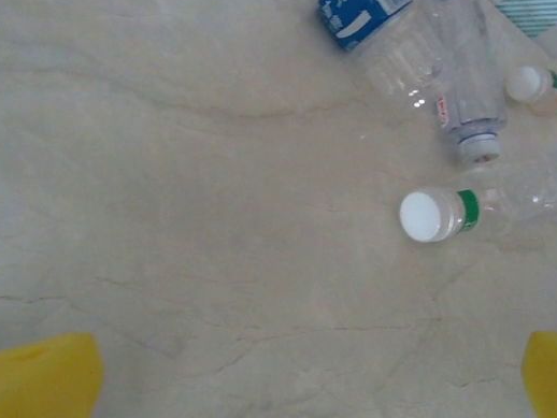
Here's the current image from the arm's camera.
<question>The small white-capped bottle at 497,197 and the white ribbed cap at 525,84: which of them is farther from the lens?
(A) the white ribbed cap (B) the small white-capped bottle</question>
<answer>A</answer>
<question>What gripper opening do I need for the white ribbed cap at 525,84?
(A) 0.022 m (B) 0.041 m</question>
<answer>B</answer>
<question>How far apart, point to point, are the small white-capped bottle at 497,197 and the white ribbed cap at 525,84?
(A) 0.358 m (B) 0.205 m</question>
<answer>B</answer>
